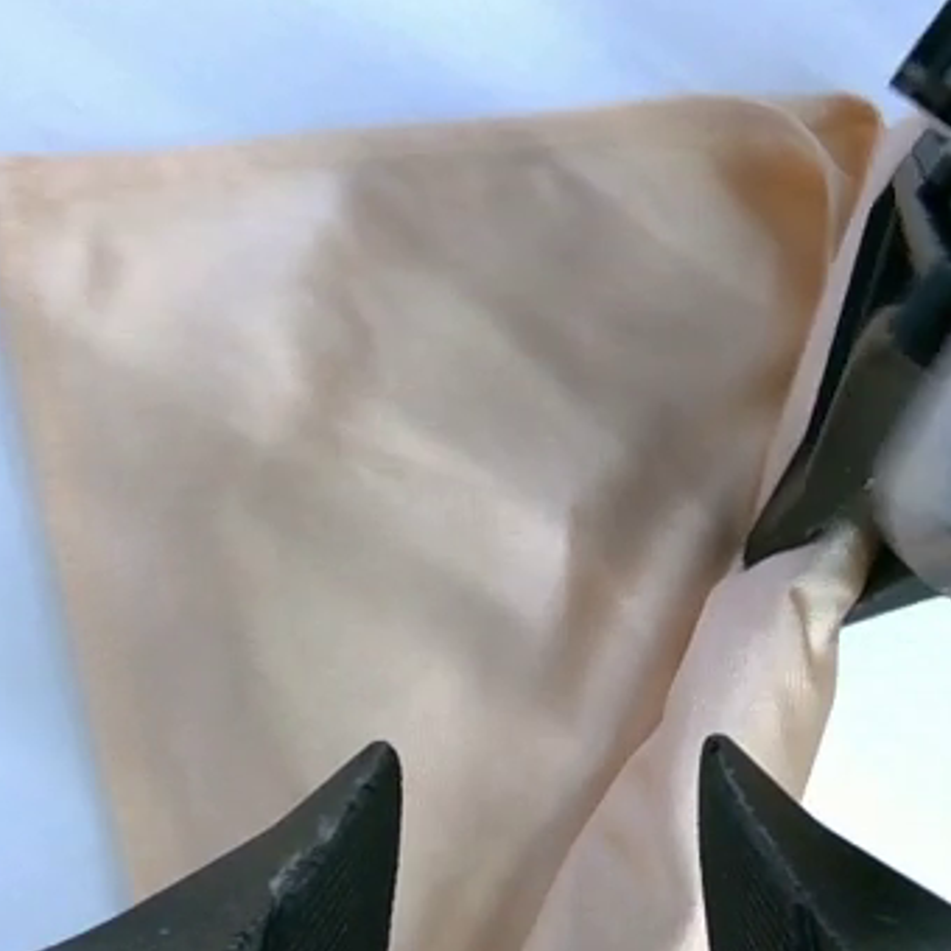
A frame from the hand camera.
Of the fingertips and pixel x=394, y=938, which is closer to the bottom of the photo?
Pixel x=394, y=938.
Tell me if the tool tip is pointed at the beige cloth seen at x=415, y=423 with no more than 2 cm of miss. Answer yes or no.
No.
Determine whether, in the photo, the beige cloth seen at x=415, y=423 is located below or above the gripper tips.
Above.
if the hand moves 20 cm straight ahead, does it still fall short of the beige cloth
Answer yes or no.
No.
